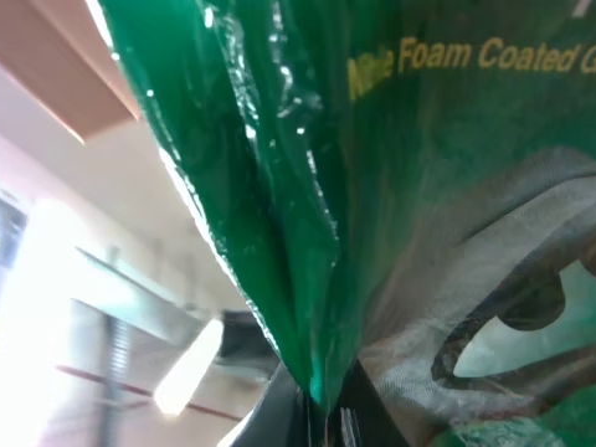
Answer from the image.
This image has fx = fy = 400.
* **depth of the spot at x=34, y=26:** 67.9 cm.
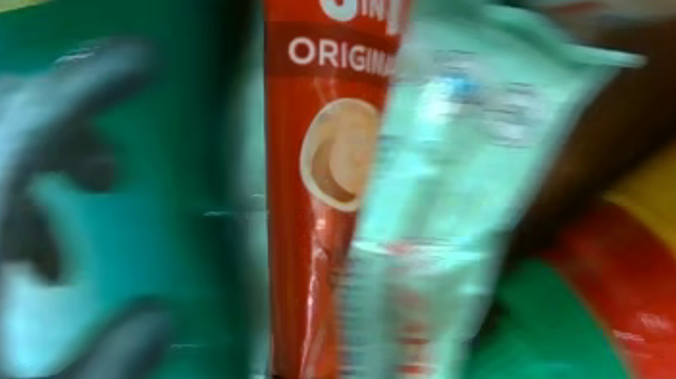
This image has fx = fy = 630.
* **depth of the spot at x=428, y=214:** 14.1 cm.
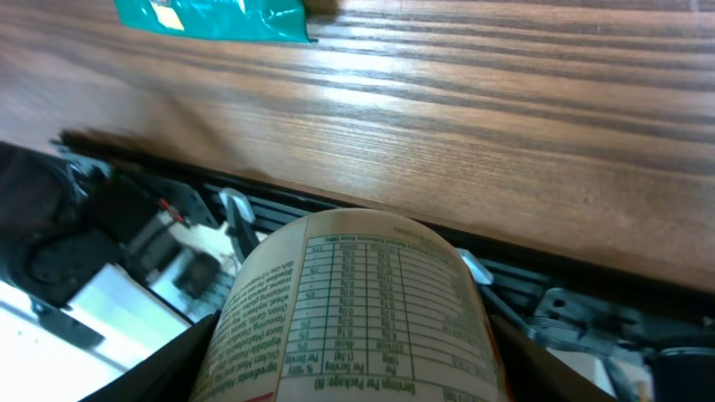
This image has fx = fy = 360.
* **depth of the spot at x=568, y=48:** 15.1 cm.
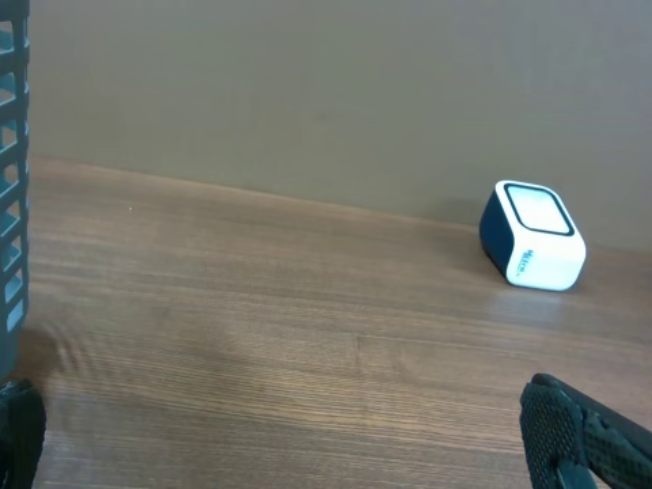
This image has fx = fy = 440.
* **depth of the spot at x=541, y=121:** 60.1 cm.
